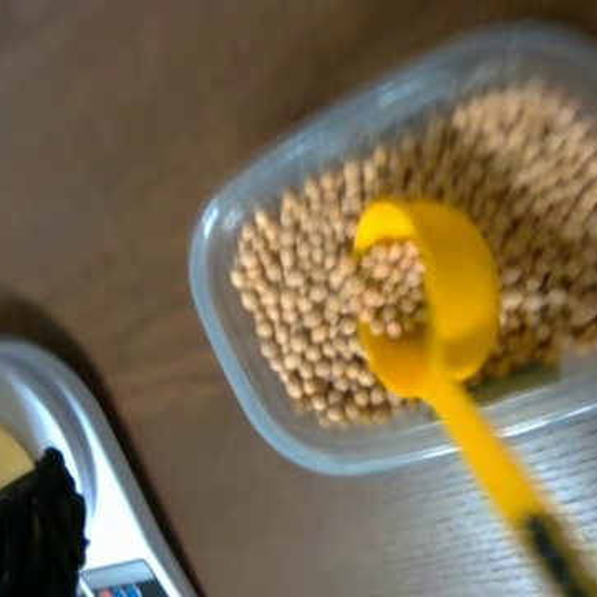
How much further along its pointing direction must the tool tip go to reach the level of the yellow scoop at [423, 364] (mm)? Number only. 87
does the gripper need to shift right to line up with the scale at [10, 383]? no
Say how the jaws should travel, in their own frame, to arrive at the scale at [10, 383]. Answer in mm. left by 190, down by 110, forward by 196
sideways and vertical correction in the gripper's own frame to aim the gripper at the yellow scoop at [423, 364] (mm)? right by 33, down by 27
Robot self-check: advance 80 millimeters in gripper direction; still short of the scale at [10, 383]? yes
